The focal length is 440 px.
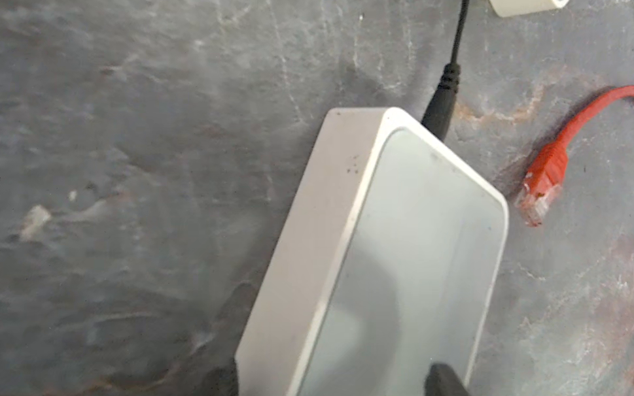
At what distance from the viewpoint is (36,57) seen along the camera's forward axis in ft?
0.255

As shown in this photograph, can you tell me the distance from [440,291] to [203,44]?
84 millimetres

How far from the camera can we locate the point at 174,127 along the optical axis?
0.311 ft

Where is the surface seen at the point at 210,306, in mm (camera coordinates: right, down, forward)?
(-25, 23, 106)

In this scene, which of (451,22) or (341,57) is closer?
(341,57)

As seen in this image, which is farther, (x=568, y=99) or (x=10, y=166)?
(x=568, y=99)

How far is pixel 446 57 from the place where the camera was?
0.495 feet

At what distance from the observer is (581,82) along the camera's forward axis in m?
0.224

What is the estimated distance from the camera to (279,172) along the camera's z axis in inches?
4.46

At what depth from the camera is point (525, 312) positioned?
0.211m

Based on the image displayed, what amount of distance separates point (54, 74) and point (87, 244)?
0.102 ft

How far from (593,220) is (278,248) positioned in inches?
8.57

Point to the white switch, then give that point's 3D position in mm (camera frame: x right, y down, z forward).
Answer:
(364, 289), at (11, 19, 103)

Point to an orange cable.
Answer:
(549,166)

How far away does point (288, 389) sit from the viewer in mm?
95

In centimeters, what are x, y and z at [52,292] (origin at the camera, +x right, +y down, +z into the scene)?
(-5.0, 1.6, 8.6)

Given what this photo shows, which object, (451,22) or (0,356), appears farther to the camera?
(451,22)

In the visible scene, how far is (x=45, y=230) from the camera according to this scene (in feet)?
0.274

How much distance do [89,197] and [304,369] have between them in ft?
0.176
